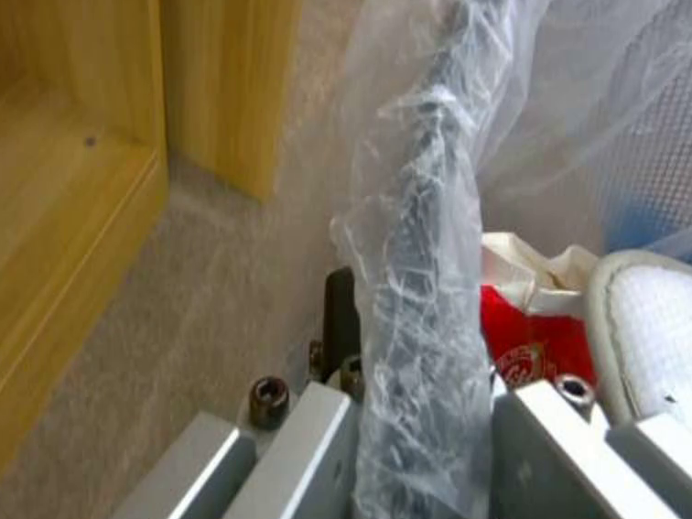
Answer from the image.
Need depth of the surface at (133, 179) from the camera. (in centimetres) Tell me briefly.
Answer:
Along the camera's viewing axis, the surface at (133, 179) is 52.2 cm out.
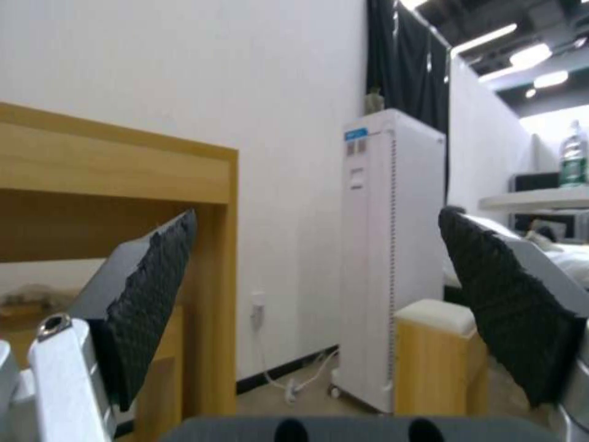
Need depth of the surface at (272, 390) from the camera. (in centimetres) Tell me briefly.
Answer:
Along the camera's viewing axis, the surface at (272, 390) is 156.8 cm out.
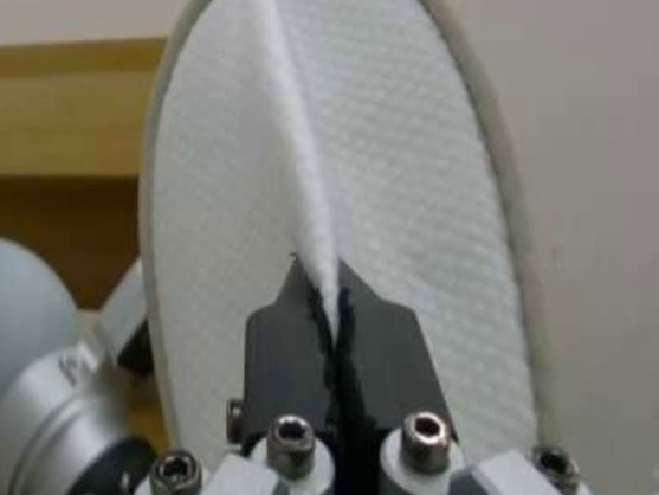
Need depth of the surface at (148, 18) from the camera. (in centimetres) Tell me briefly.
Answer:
Along the camera's viewing axis, the surface at (148, 18) is 113.3 cm out.
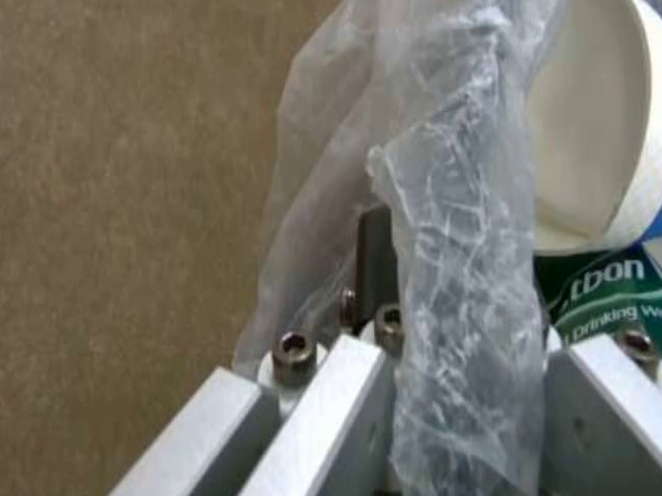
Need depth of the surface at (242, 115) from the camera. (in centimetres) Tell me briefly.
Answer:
Along the camera's viewing axis, the surface at (242, 115) is 61.8 cm out.
